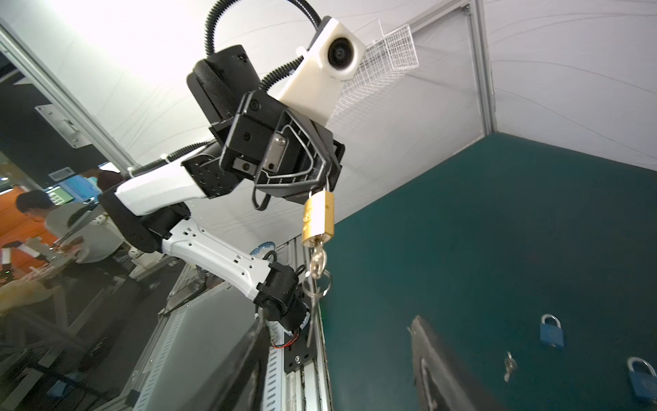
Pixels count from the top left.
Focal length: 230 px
- False or true: from the camera, it is false that the brass padlock is left of the key @ <510, 363>?
- False
- Turn this photo 90° to the right: does the key @ <510, 363> end up above or below the brass padlock?
- Below
- If the items were numbered upward starting from the bottom of the picture, which of the brass padlock or the key @ <510, 363> gets the larger number?
- The brass padlock
